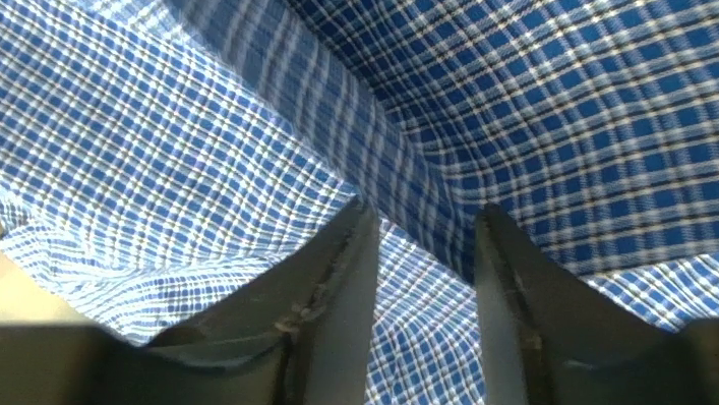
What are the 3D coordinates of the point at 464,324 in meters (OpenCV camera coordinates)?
(0.040, 0.046, 0.251)

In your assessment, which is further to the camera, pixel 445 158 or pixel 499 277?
pixel 445 158

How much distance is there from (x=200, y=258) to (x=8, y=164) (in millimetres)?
74

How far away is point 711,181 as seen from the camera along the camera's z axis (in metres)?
0.136

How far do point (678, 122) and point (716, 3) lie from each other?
0.028 meters

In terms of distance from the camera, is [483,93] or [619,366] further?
[483,93]

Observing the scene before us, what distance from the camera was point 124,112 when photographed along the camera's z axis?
235 millimetres

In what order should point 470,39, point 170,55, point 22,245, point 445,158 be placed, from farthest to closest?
point 22,245 > point 170,55 > point 445,158 > point 470,39

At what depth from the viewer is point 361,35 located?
0.162 metres

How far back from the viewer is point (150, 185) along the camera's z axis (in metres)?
0.238

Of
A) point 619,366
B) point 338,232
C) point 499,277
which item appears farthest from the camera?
point 338,232

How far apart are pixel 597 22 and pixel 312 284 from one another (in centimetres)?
8.2

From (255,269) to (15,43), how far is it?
117 mm

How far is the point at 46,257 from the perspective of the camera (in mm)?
378

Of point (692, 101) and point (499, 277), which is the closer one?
point (499, 277)

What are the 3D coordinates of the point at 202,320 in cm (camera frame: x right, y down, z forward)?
(-1.9, 1.4, 8.6)

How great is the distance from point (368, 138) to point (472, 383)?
0.448 feet

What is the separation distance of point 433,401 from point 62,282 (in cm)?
21.5

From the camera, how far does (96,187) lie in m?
0.241

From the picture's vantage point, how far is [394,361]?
0.928ft

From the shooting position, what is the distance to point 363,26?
16.1 cm

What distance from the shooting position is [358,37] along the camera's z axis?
0.163 meters

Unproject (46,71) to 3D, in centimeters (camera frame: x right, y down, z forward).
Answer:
(-11.0, -4.7, 23.9)
